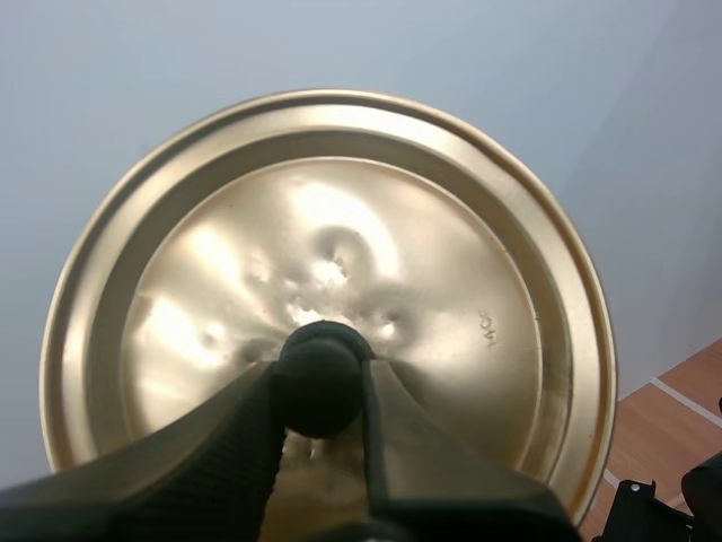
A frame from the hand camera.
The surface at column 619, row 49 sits 447 mm from the camera.
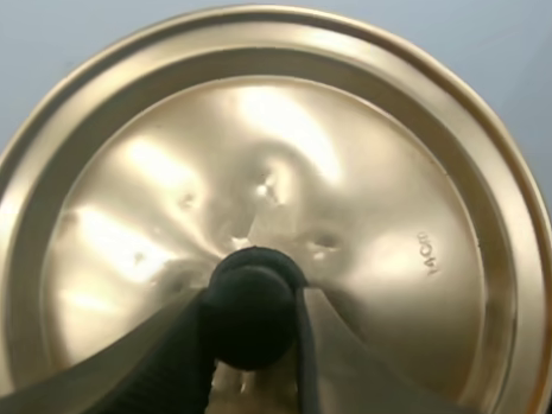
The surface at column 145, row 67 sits 152 mm from the camera.
